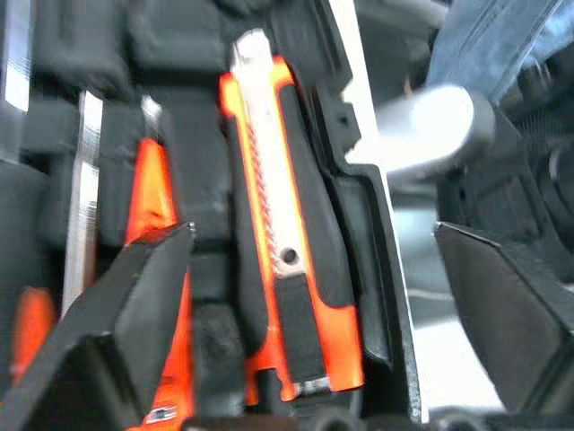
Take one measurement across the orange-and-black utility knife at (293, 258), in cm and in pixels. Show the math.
True span ~ 12.4 cm
Opposite edges: (276, 57), (305, 394)
Span in pixels = sqrt((305 - 276)**2 + (394 - 57)**2) = 338 px
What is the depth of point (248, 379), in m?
0.10
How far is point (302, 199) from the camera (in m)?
0.12
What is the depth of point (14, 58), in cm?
11.9
